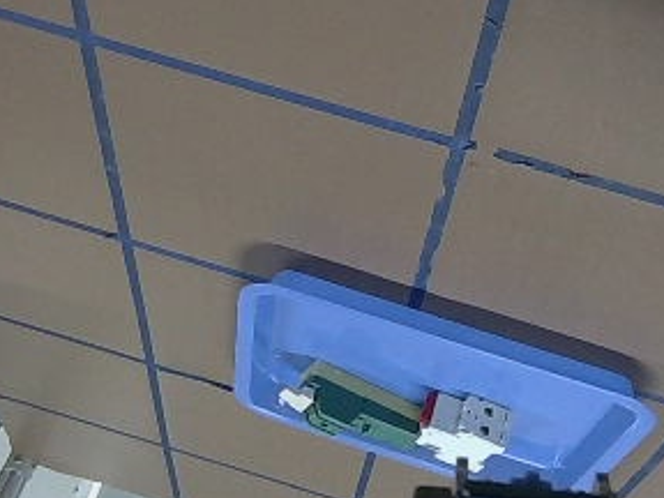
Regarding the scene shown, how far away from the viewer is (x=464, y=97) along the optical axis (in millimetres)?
604

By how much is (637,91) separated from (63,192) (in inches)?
18.12

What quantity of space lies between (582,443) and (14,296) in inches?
21.53

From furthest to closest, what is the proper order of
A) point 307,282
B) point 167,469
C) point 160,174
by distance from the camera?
point 167,469
point 307,282
point 160,174

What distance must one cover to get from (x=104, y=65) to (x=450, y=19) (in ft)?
0.78

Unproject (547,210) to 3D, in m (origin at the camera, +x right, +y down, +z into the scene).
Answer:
(0.136, -0.024, 0.668)

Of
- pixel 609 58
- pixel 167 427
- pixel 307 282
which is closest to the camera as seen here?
pixel 609 58

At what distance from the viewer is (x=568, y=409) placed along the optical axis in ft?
2.89

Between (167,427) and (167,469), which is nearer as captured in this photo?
(167,427)

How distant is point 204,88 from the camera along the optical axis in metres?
0.67

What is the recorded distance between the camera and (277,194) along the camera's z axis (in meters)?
0.75

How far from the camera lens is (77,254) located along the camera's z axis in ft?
3.00

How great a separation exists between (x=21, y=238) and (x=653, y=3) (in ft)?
1.96

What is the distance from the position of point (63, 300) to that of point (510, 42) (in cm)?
58.6

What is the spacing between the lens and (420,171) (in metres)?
0.67

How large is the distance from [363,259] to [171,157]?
0.16m

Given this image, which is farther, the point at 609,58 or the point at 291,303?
the point at 291,303

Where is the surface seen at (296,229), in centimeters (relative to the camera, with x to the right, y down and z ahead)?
(-2.6, -1.4, 77.4)

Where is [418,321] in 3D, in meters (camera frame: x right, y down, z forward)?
(0.067, 0.056, 0.818)

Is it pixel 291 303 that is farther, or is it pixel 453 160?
pixel 291 303

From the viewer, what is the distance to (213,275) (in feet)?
2.87

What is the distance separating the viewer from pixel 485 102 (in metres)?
0.60

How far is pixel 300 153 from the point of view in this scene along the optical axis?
69.4 cm
